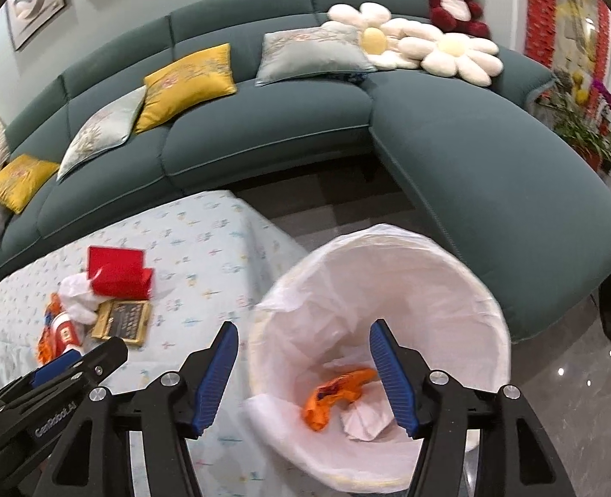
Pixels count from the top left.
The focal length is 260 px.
- the white-lined bin @ (388, 247) camera distance: 28.7 cm
- teal curved sofa pixel: (302, 114)
